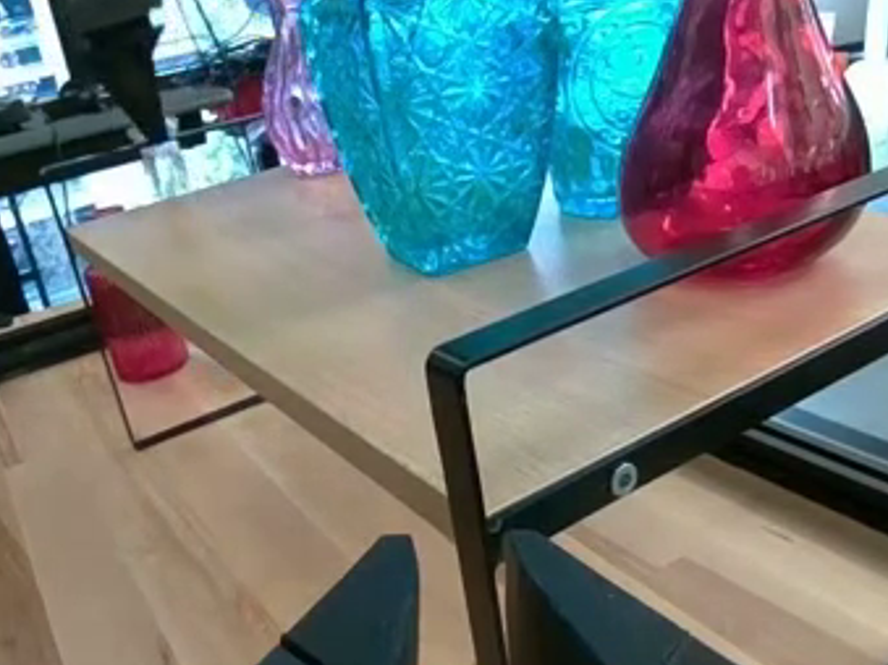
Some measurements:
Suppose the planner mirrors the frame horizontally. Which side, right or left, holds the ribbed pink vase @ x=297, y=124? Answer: right
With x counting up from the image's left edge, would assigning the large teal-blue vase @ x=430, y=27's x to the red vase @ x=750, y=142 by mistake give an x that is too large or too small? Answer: too small
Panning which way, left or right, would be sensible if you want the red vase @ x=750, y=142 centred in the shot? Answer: right
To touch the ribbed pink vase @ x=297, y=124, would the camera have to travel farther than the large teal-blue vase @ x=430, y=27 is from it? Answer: yes
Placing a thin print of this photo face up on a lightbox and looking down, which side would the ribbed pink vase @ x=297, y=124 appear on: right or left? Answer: left
